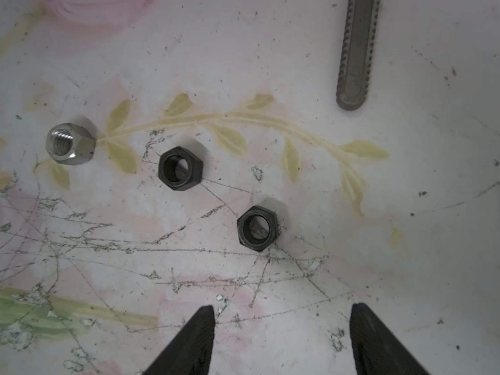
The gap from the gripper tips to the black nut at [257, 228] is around 5.9 cm.
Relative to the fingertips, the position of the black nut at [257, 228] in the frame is higher.
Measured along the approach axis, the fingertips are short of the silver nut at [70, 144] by 8.8 cm.
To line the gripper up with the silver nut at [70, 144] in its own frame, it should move 14.9 cm left and 4.8 cm up.
